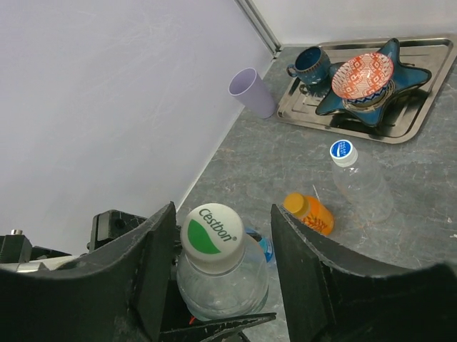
Query: What's the depth to the orange-capped bottle? Reply in plain English.
Result: I'd say 471 millimeters.
Query: quick check: the orange-capped bottle left or right of the tool tip
Reply in plain English.
Result: Hmm, right.
Query: What is the fingertip distance to the white-and-green cap? Reply in plain English.
Result: The fingertips are 15 millimeters from the white-and-green cap.
